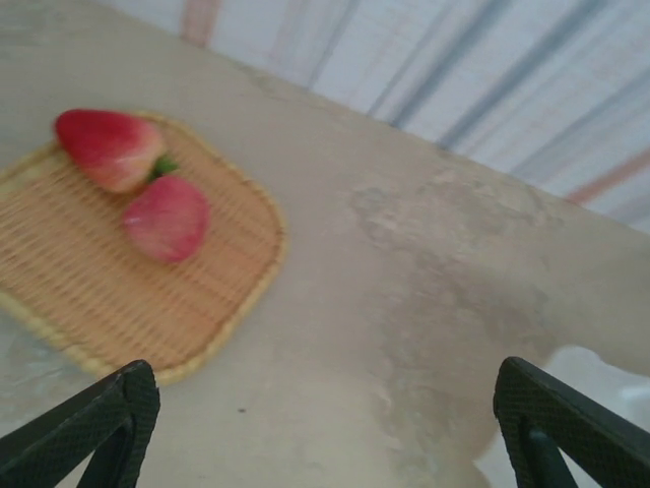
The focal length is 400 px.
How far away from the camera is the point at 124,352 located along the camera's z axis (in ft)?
0.865

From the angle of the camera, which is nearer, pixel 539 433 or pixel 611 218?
pixel 539 433

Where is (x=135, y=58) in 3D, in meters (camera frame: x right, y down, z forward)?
(-0.188, -0.186, 0.398)

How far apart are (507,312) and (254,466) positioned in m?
0.337

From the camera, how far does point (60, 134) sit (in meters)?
0.283

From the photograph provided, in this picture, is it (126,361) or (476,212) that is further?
(476,212)

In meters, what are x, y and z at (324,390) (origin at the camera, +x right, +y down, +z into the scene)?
(0.003, 0.125, 0.332)

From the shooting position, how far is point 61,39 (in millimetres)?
371

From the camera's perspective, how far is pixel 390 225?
450mm

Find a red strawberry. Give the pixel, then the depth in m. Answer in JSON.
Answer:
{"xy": [107, 148], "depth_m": 0.281}

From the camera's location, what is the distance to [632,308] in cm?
59.2

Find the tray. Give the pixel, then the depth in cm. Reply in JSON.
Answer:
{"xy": [163, 315], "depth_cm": 29.0}

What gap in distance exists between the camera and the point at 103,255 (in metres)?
0.294

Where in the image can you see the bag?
(609, 376)

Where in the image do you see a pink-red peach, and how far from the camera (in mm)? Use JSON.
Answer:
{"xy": [166, 217], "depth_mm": 275}

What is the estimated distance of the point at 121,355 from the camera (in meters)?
0.261

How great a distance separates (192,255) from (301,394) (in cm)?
14.4

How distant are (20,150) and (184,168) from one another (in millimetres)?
123

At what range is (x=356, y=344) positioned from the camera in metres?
0.365

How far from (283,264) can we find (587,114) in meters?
0.437

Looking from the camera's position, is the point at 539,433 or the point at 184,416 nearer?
the point at 539,433
